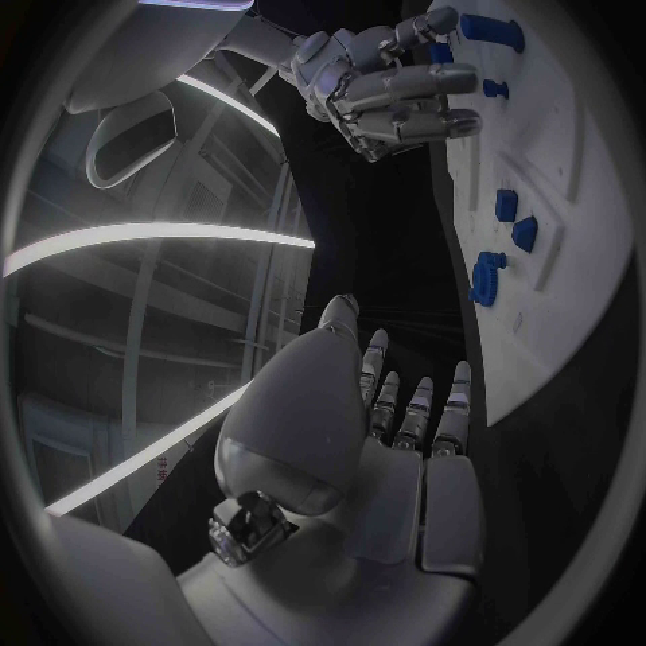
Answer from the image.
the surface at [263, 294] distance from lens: 2.03m
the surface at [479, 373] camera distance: 0.23m
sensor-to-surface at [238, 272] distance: 2.09m
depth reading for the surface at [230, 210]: 1.99m
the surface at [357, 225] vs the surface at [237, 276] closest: The surface at [357, 225]
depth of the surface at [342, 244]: 1.33m
